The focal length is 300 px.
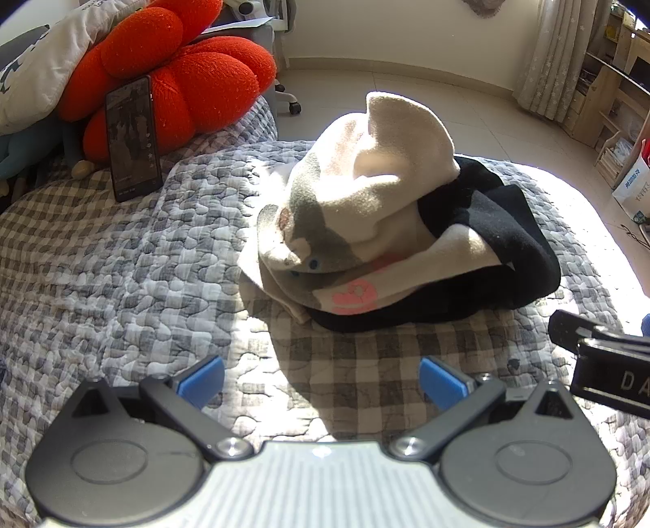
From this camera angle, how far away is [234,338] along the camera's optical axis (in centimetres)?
21.5

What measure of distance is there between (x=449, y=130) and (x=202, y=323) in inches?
55.77

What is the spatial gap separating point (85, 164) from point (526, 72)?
2342 mm

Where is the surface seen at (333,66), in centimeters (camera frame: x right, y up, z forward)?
(8.7, 146.7, 163.7)

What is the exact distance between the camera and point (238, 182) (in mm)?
309

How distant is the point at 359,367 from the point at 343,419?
1.47 inches

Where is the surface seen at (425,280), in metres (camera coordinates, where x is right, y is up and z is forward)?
(0.061, 0.003, 0.171)

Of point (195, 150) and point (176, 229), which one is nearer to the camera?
point (176, 229)

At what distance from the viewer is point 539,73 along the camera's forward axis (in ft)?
3.915

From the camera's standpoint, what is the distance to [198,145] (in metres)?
0.390

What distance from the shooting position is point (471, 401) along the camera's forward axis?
2.98 inches

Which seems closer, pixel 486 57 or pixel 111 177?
pixel 111 177

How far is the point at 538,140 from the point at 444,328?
5.847ft

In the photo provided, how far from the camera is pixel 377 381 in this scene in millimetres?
193

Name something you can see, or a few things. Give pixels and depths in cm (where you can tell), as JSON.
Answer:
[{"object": "quilted bed cover", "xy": [122, 276], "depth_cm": 25.4}, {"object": "phone", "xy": [132, 138], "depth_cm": 29.4}, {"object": "cream garment", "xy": [378, 179], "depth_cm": 16.7}, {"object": "red cushion", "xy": [183, 73], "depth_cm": 31.0}, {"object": "white pillow", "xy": [45, 53]}, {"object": "black garment", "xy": [500, 240], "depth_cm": 15.0}]

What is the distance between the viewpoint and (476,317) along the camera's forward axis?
216mm

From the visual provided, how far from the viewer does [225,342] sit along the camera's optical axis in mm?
214

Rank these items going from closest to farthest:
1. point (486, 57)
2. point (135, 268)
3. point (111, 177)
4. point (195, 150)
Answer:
1. point (135, 268)
2. point (111, 177)
3. point (195, 150)
4. point (486, 57)
